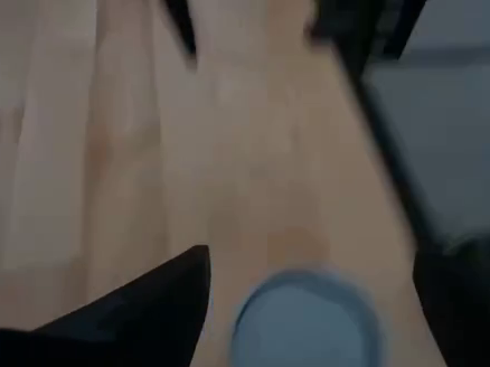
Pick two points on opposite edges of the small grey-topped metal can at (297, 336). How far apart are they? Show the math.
Actual size ~ 6.2 cm
Opposite edges: (232, 336), (379, 336)
Size in the image = 379 - 232 = 147 px
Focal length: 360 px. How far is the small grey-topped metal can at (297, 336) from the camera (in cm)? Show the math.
Depth = focal length * actual size / size in the image = 360 * 6.2 / 147 = 15.2 cm
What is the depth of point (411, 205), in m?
0.254
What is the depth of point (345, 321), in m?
0.159
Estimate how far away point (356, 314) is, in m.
0.158
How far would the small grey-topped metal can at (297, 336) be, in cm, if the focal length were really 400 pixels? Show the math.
Depth = focal length * actual size / size in the image = 400 * 6.2 / 147 = 16.9 cm
